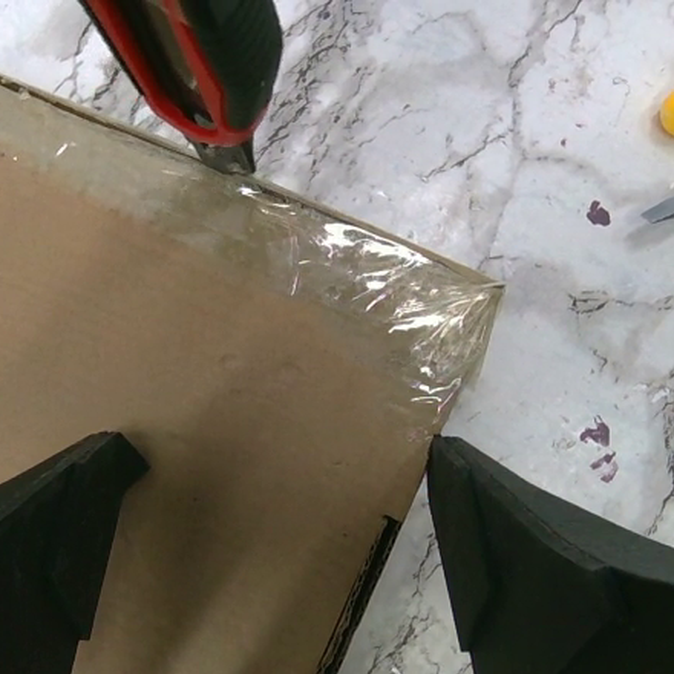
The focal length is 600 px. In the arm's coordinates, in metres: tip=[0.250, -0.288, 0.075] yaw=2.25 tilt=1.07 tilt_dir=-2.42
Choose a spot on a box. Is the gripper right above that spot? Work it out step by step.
Box: pixel (32, 279)
Spot straight below the gripper: (275, 451)
Error right in the picture ≈ -0.063 m
Error up in the picture ≈ 0.044 m
Picture right, in the arm's axes = (cos(yaw), sin(yaw)) = (cos(2.25), sin(2.25)) = (-0.628, 0.778)
Picture up, in the arm's axes = (-sin(yaw), cos(yaw)) = (-0.778, -0.628)
Move = error right × picture right + error up × picture up = -0.063 × (-0.628, 0.778) + 0.044 × (-0.778, -0.628) = (0.005, -0.077) m
Goal = tip + move = (0.250, -0.288) + (0.005, -0.077) = (0.255, -0.365) m
Distance to move = √(0.005² + (-0.077)²) = 0.077 m
Lined up (within 0.02 m)? 0.077 ≥ 0.02, so no
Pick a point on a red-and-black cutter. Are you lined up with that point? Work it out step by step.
Red-and-black cutter: pixel (199, 57)
Spot straight below the gripper: (275, 451)
Error right in the picture ≈ -0.005 m
Error up in the picture ≈ 0.058 m
Picture right, in the arm's axes = (cos(yaw), sin(yaw)) = (cos(2.25), sin(2.25)) = (-0.628, 0.778)
Picture up, in the arm's axes = (-sin(yaw), cos(yaw)) = (-0.778, -0.628)
Move = error right × picture right + error up × picture up = -0.005 × (-0.628, 0.778) + 0.058 × (-0.778, -0.628) = (-0.042, -0.040) m
Goal = tip + move = (0.250, -0.288) + (-0.042, -0.040) = (0.208, -0.328) m
Distance to move = √((-0.042)² + (-0.040)²) = 0.058 m
Lined up (within 0.02 m)? 0.058 ≥ 0.02, so no
